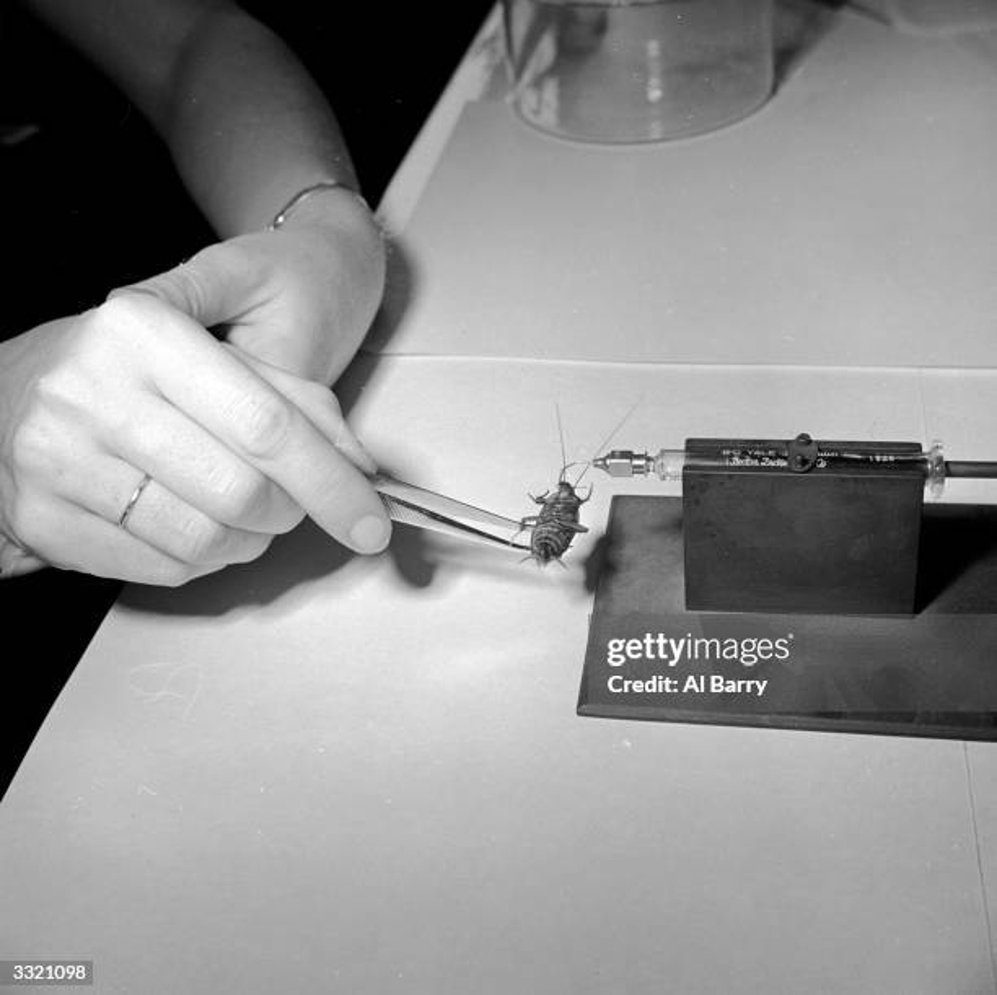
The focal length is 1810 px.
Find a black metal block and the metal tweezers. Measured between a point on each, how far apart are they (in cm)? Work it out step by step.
Black metal block: at (802, 534), depth ≈ 53.1 cm
Metal tweezers: at (445, 513), depth ≈ 59.4 cm
Offset in the image plane ≈ 10.7 cm
Depth offset = 59.4 − 53.1 = 6.3 cm
Straight-line distance = √(offset in the image plane² + depth offset²) = √(10.7² + 6.3²) = 12.4 cm
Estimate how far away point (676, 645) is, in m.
0.55
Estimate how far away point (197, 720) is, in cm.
55.3
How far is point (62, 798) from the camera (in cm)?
53.6
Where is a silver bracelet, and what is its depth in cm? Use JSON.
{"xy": [308, 194], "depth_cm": 72.2}
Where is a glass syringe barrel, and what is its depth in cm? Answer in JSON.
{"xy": [781, 458], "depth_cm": 52.1}
